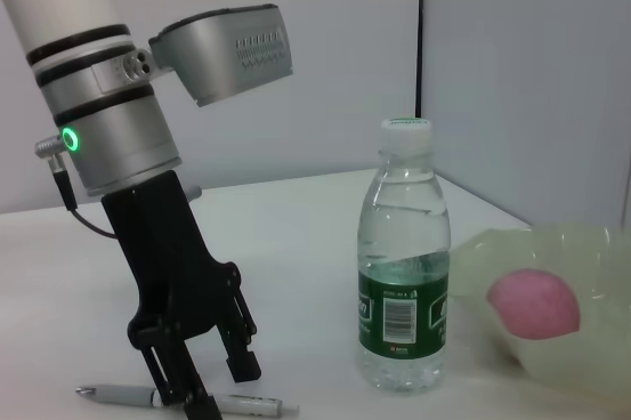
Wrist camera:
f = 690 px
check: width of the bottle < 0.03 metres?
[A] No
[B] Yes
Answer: A
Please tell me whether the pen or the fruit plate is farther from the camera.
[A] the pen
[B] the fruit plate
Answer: B
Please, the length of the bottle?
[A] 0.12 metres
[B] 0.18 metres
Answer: B
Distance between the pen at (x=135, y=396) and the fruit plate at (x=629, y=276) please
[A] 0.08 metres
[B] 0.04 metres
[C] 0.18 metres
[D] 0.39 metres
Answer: D
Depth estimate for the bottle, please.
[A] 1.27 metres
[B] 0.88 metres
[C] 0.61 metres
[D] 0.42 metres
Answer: D
